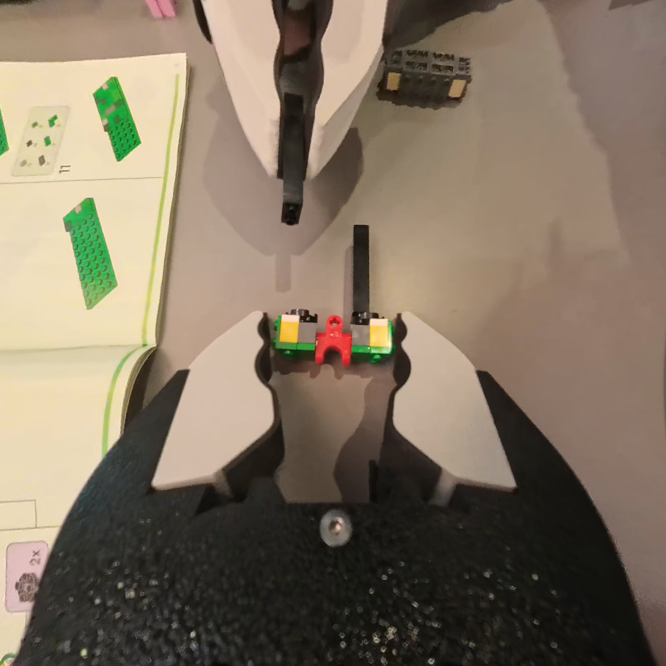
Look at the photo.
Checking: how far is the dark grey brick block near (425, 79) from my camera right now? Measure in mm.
About 173 mm from the camera.
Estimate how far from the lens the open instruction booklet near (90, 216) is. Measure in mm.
I'd say 159 mm.
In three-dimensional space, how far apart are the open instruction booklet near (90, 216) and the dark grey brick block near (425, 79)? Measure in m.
My estimate is 0.216 m.
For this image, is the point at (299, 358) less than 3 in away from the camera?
No
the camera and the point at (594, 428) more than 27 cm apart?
No
